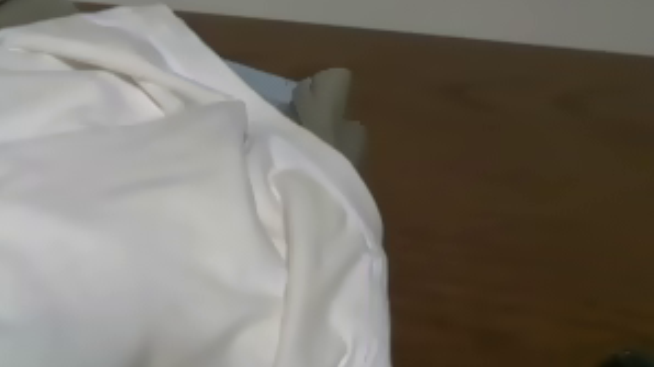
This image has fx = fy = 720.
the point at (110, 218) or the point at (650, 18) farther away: the point at (650, 18)
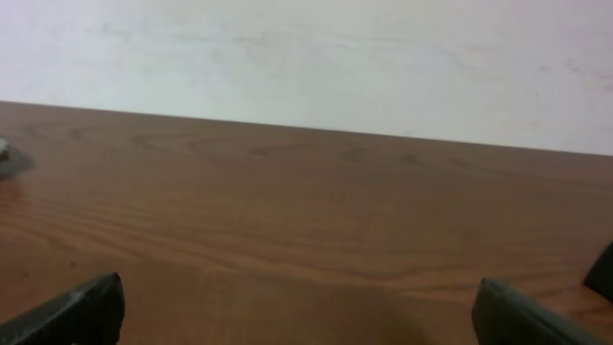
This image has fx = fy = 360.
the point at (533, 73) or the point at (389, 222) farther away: the point at (533, 73)
